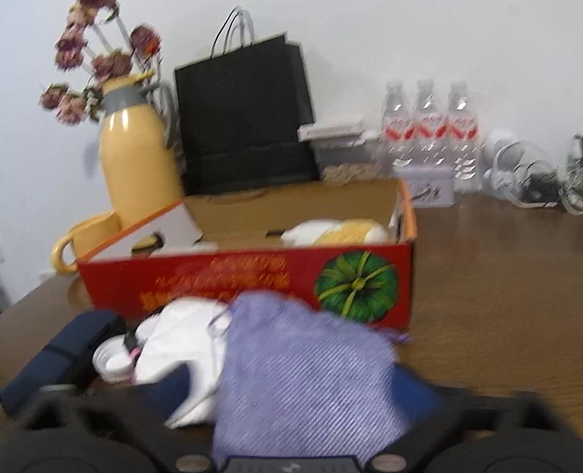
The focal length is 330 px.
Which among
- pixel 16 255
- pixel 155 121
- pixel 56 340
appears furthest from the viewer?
pixel 16 255

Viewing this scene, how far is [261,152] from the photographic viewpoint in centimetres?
60.0

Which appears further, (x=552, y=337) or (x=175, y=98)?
(x=175, y=98)

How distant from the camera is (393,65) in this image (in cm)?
58.0

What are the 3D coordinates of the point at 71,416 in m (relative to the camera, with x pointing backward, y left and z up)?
(-0.062, 0.057, -0.043)

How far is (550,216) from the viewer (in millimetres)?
427

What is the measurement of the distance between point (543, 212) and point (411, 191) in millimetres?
241

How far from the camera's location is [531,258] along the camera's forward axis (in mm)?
305

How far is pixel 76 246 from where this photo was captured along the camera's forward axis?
18.97 inches

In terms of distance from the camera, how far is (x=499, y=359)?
7.12 inches

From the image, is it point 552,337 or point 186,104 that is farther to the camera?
point 186,104

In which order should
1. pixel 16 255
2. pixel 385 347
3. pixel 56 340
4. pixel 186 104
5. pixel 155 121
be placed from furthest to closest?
1. pixel 16 255
2. pixel 186 104
3. pixel 155 121
4. pixel 56 340
5. pixel 385 347

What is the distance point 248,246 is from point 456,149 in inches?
16.64

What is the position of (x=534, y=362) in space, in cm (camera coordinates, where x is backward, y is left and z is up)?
(-16.9, -16.6, -7.8)

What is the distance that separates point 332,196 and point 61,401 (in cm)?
40.2

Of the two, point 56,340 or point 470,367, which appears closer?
point 470,367

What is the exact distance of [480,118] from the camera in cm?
56.5

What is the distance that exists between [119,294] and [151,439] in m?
0.28

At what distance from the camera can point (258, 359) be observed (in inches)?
6.58

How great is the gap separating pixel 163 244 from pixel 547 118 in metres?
0.76

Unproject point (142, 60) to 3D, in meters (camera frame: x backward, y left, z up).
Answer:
(-0.535, 0.283, 0.352)

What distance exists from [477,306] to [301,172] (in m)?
0.41

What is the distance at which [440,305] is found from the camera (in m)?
0.26
